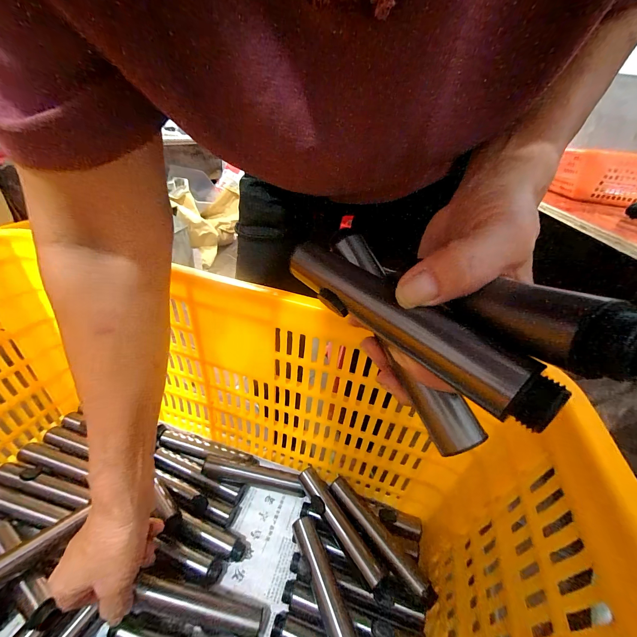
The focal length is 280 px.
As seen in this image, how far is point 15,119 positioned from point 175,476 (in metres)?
0.405

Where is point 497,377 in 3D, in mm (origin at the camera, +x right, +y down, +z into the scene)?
(66, 22, 105)

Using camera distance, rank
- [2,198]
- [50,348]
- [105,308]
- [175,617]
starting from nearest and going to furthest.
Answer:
[105,308] < [175,617] < [50,348] < [2,198]

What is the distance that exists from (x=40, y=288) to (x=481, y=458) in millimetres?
562

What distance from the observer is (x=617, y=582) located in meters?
0.131

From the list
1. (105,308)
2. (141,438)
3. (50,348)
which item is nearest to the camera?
(105,308)

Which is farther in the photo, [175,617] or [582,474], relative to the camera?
[175,617]

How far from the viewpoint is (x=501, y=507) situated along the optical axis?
235 millimetres

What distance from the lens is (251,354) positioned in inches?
12.87

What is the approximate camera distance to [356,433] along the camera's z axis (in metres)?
0.344

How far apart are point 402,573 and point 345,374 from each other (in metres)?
0.225

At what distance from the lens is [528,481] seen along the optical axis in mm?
213

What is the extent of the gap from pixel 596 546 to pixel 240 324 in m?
0.300

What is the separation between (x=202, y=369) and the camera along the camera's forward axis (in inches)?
14.67

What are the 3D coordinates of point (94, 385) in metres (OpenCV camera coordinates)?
(-0.178, 0.053, 0.226)

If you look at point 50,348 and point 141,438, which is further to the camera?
point 50,348

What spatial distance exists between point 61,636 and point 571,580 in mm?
428

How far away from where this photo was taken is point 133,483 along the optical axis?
0.248 m

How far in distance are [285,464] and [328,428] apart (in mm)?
119

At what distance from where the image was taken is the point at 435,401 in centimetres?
15.3

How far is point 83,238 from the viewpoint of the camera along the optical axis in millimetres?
197

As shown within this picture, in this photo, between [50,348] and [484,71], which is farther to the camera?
[50,348]

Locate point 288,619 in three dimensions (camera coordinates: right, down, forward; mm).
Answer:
(-30, 305, 288)
